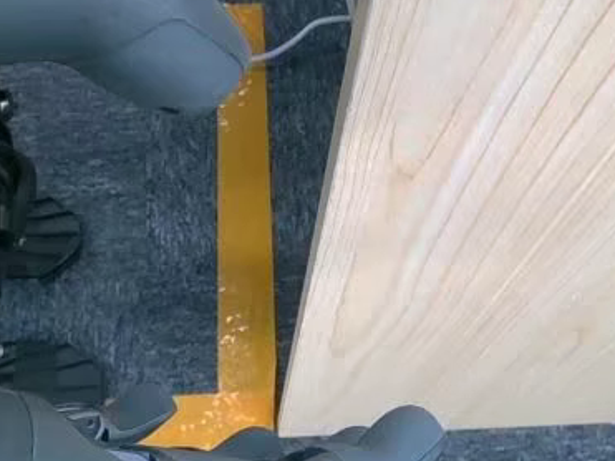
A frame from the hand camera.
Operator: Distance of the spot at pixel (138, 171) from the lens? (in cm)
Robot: Estimated at 83.6 centimetres.
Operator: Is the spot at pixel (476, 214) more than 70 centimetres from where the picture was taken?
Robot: no
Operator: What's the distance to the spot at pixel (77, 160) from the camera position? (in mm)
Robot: Its depth is about 835 millimetres.
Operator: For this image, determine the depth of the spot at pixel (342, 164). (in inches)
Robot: 11.1 inches.
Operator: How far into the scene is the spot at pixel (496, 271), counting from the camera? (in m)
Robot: 0.395 metres or so.
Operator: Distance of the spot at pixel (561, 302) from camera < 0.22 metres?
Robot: no
